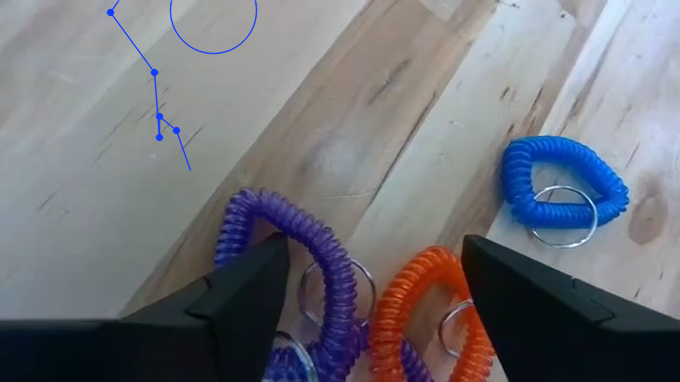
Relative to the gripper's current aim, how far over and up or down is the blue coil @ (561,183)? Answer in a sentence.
To face the blue coil @ (561,183) head-on, the hand should translate 80 mm to the right and 11 mm up.
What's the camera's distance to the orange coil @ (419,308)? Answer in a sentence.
Relative to the camera, the orange coil @ (419,308) sits at a depth of 118 mm.
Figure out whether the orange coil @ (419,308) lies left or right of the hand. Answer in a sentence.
To center on the orange coil @ (419,308), the arm must translate right.
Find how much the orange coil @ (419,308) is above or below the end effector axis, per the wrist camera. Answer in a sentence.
In the end effector frame, the vertical misalignment between the approach axis and the orange coil @ (419,308) is 22 mm down.
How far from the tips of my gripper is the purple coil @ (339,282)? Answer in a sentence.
Right now, the purple coil @ (339,282) is 18 mm from the gripper tips.
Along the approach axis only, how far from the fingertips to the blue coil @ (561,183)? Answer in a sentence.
The approach-axis offset between the TCP and the blue coil @ (561,183) is 38 mm.
